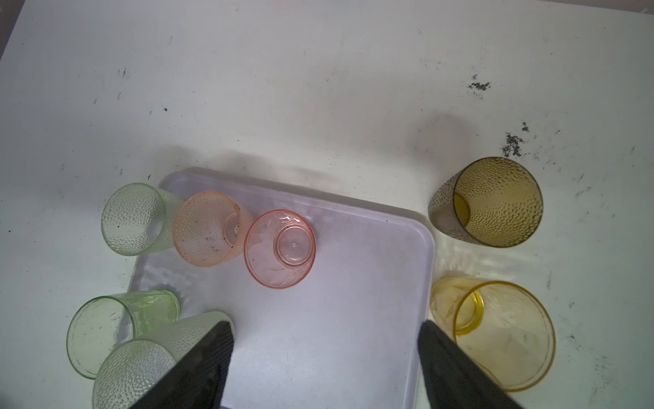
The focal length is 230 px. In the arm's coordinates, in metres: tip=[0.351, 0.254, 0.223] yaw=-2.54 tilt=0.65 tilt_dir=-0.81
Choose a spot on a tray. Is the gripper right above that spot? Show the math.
Tray: pixel (325, 350)
Spot straight below the gripper: (342, 272)
Error right in the picture ≈ -0.022 m
Error up in the picture ≈ -0.088 m
Picture right, in the arm's axes = (cos(yaw), sin(yaw)) = (cos(-2.54), sin(-2.54)) = (-0.824, -0.566)
Picture up, in the arm's axes = (-sin(yaw), cos(yaw)) = (0.566, -0.824)
Move = error right × picture right + error up × picture up = -0.022 × (-0.824, -0.566) + (-0.088) × (0.566, -0.824) = (-0.032, 0.085) m
Goal = tip + move = (0.351, 0.254) + (-0.032, 0.085) = (0.319, 0.339) m
Distance to move = √((-0.032)² + 0.085²) = 0.091 m
Lined up (within 0.02 m)? 0.091 ≥ 0.02, so no
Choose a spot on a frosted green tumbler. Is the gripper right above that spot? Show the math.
Frosted green tumbler: pixel (117, 317)
Spot straight below the gripper: (342, 272)
Error right in the picture ≈ -0.274 m
Error up in the picture ≈ -0.049 m
Picture right, in the arm's axes = (cos(yaw), sin(yaw)) = (cos(-2.54), sin(-2.54)) = (-0.824, -0.566)
Picture up, in the arm's axes = (-sin(yaw), cos(yaw)) = (0.566, -0.824)
Move = error right × picture right + error up × picture up = -0.274 × (-0.824, -0.566) + (-0.049) × (0.566, -0.824) = (0.198, 0.195) m
Goal = tip + move = (0.351, 0.254) + (0.198, 0.195) = (0.549, 0.449) m
Distance to move = √(0.198² + 0.195²) = 0.278 m
Lined up (within 0.02 m)? 0.278 ≥ 0.02, so no
